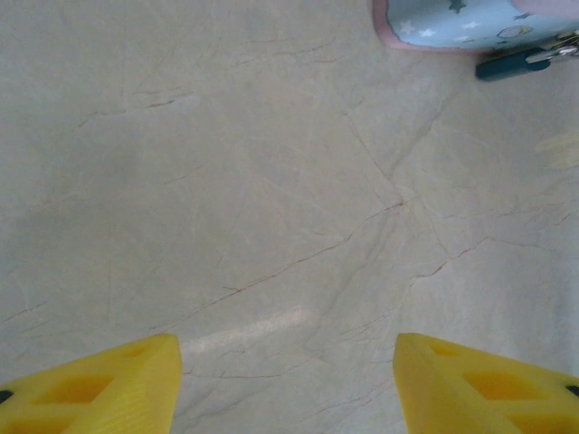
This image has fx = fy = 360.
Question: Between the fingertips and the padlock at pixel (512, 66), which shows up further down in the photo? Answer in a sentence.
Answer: In the photo, the fingertips appear further down.

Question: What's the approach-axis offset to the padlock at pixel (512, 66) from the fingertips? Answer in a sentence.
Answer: Measured along the approach axis, the fingertips are short of the padlock at pixel (512, 66) by 0.128 meters.

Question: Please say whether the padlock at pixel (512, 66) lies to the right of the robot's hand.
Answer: Yes.

